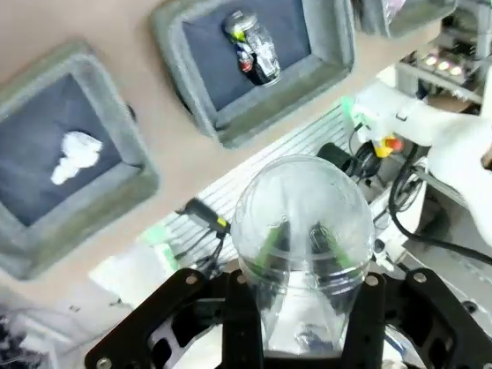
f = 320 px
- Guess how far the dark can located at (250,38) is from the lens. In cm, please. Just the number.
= 43.3
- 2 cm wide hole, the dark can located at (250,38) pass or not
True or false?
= False
